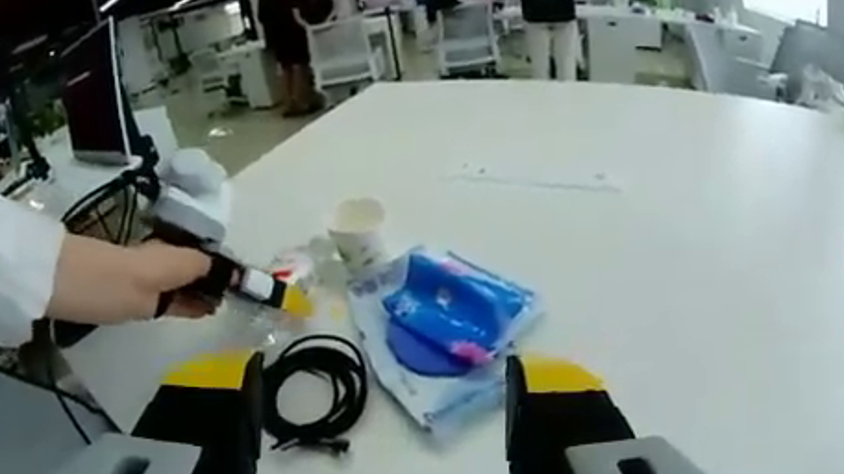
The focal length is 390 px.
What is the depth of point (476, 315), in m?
0.341
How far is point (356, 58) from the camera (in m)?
3.013
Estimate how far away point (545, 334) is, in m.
0.334
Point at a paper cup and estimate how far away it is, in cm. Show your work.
Position in the image: (354, 226)
Edges: (354, 198), (360, 270)
Span in the image = sqrt((360 - 354)**2 + (270 - 198)**2) = 72 px
Actual span ~ 8.6 cm
Depth = focal length * actual span / span in the image = 390 * 8.6 / 72 = 46.6 cm
